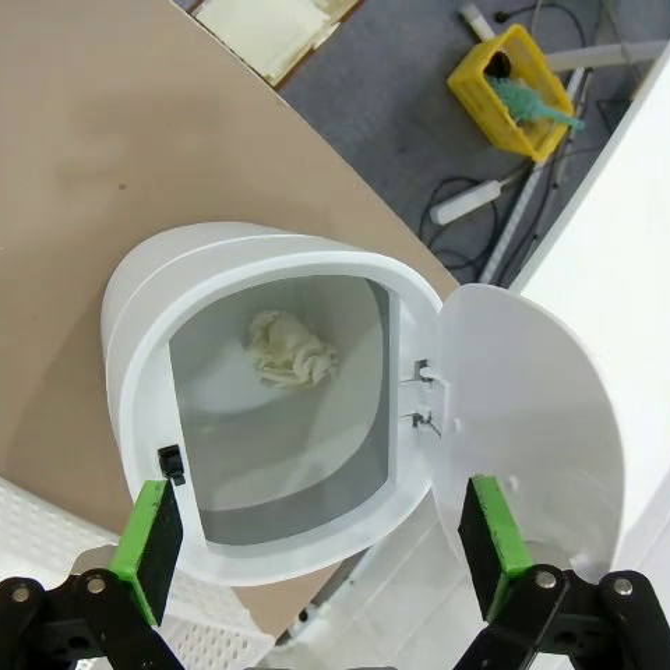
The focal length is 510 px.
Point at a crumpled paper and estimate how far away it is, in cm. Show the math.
Location: (291, 349)
Edges: (250, 325), (319, 381)
Size in pixels = √((319 - 250)² + (381 - 325)²) = 89 px
Real size ≈ 5.2 cm
Depth = focal length · real size / size in pixels = 510 · 5.2 / 89 = 29.8 cm
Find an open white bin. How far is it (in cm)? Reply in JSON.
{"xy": [136, 349], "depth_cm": 14.7}
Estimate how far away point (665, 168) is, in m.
0.477
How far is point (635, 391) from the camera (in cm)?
57.2
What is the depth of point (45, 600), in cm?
8.1
